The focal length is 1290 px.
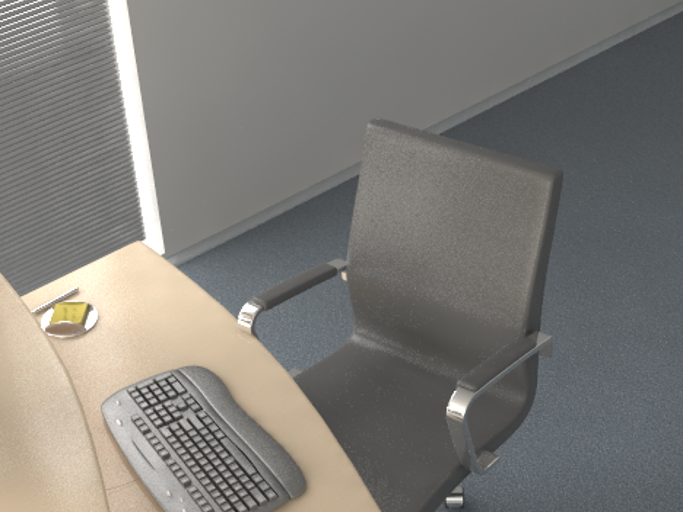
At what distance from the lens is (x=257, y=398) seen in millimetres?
2712

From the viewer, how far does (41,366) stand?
2.58 metres

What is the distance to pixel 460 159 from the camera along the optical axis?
2.88m

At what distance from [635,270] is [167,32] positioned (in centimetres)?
169

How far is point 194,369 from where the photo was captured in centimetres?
277

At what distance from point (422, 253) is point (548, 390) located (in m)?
0.99

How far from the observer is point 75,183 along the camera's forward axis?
409 centimetres

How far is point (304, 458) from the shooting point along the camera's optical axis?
2.56m

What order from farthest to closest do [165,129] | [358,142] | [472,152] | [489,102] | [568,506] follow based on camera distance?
1. [489,102]
2. [358,142]
3. [165,129]
4. [568,506]
5. [472,152]

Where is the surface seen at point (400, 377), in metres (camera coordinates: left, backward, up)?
(-0.14, -3.11, -0.28)

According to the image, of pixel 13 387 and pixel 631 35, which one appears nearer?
pixel 13 387

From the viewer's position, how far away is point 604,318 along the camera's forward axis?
4053 mm

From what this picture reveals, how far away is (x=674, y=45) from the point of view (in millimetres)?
5557

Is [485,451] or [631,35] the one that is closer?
[485,451]

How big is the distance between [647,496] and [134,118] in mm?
1929

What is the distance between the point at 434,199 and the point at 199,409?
2.38ft

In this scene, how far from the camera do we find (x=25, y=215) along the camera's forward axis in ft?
13.2

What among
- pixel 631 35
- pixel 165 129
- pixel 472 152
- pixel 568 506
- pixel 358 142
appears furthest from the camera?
pixel 631 35

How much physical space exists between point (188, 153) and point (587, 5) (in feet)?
6.65

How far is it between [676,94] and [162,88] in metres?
2.21

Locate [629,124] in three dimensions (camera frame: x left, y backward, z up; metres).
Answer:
(-1.11, -5.03, 0.51)

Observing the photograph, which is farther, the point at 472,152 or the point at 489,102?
the point at 489,102

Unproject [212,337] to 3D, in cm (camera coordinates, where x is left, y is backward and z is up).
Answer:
(29, -289, -18)
